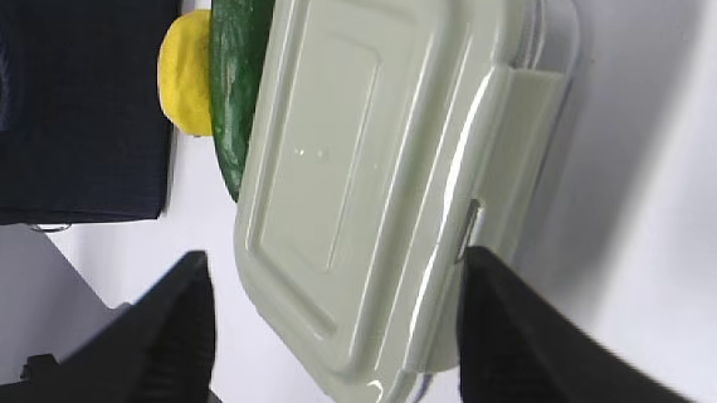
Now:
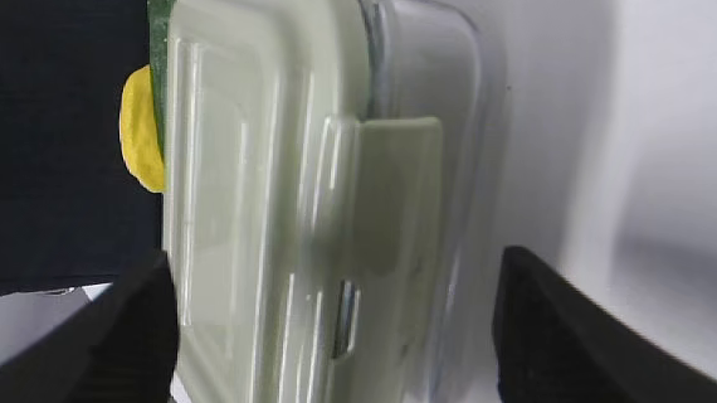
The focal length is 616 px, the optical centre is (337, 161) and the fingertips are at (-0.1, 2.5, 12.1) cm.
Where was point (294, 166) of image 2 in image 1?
[441, 103]
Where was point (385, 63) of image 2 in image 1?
[535, 24]
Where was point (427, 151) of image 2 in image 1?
[549, 100]
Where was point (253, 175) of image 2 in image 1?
[388, 109]
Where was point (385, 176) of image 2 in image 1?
[520, 117]
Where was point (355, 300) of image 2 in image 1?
[477, 216]
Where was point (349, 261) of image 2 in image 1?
[480, 184]
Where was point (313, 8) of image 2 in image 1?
out of view
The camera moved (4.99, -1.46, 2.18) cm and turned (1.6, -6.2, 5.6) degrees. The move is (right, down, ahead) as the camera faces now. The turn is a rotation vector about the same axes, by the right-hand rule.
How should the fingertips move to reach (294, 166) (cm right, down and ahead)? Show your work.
Same point in image 1: (441, 103)
Lens distortion: small
Corrected for the turn = (441, 103) rotated by (-1.6, 6.2, -5.6) degrees = (505, 106)
Shift in x = 505 − 294 = 211 px
Pixels from centre = 505 − 337 = 168 px
Depth = (focal length × move right − pixels from centre × move ahead) ÷ shift = (616 × 4.99 − 168 × 2.18) ÷ 211 = (3073.84 − 366.24) ÷ 211 = 2707.6 ÷ 211 = 12.8 cm
Right of the camera = (x − centre x) × depth ÷ focal length = (294 − 337) × 12.8 ÷ 616 = -0.9 cm
Down from the camera = (y − centre y) × depth ÷ focal length = (166 − 161) × 12.8 ÷ 616 = 0.1 cm
From the fingertips = (right, down, depth) − fingertips = (-0.9, 0.1, 12.8) − (-0.1, 2.5, 12.1) = (-0.8, -2.4, 0.7) cm
Between the fingers? no
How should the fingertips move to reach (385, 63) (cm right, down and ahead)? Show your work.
Same point in image 1: (535, 24)
Lens distortion: small
Corrected for the turn = (535, 24) rotated by (-1.6, 6.2, -5.6) degrees = (596, 14)
Shift in x = 596 − 385 = 211 px
Pixels from centre = 596 − 337 = 259 px
Depth = (focal length × move right − pixels from centre × move ahead) ÷ shift = (616 × 4.99 − 259 × 2.18) ÷ 211 = (3073.84 − 564.62) ÷ 211 = 2509.22 ÷ 211 = 11.9 cm
Right of the camera = (x − centre x) × depth ÷ focal length = (385 − 337) × 11.9 ÷ 616 = 0.9 cm
Down from the camera = (y − centre y) × depth ÷ focal length = (63 − 161) × 11.9 ÷ 616 = -1.9 cm
From the fingertips = (right, down, depth) − fingertips = (0.9, -1.9, 11.9) − (-0.1, 2.5, 12.1) = (1.0, -4.4, -0.2) cm
Between the fingers? no
